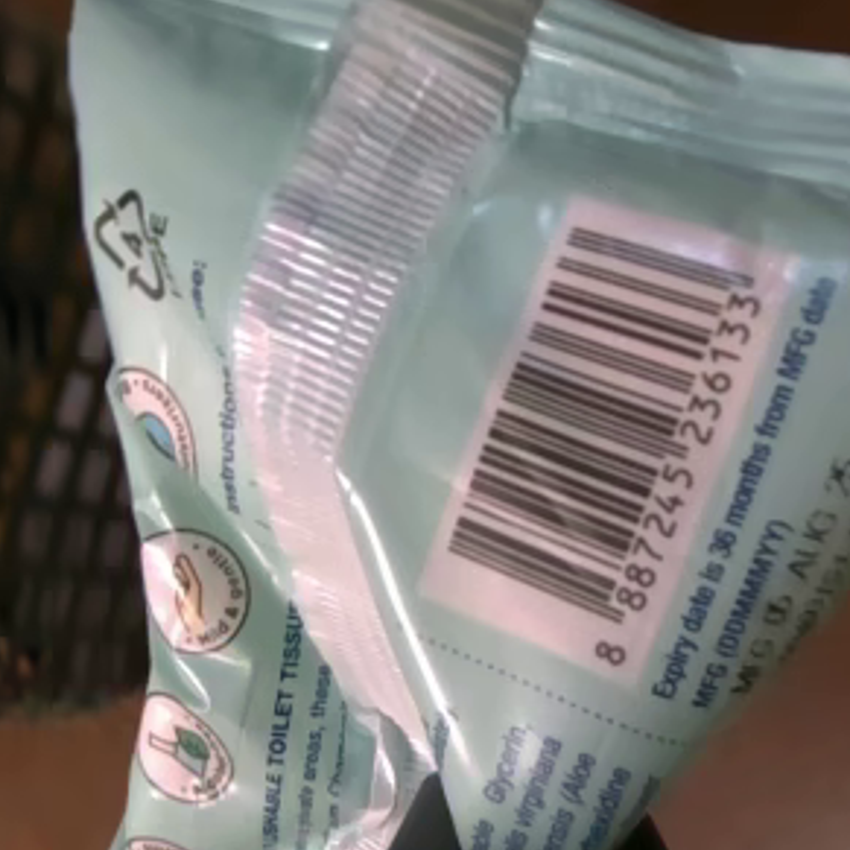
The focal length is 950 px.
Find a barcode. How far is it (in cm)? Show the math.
Pixel: (641, 343)
Edges: (525, 639), (694, 225)
Apparent span = sqrt((694 - 525)**2 + (639 - 225)**2) = 447 px
Real span ~ 3.0 cm
Depth = focal length * real span / apparent span = 950 * 3.0 / 447 = 6.4 cm
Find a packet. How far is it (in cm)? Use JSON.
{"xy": [646, 284], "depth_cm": 6.1}
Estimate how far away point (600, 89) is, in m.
0.064
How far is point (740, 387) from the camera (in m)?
0.059
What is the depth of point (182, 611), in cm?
10.2
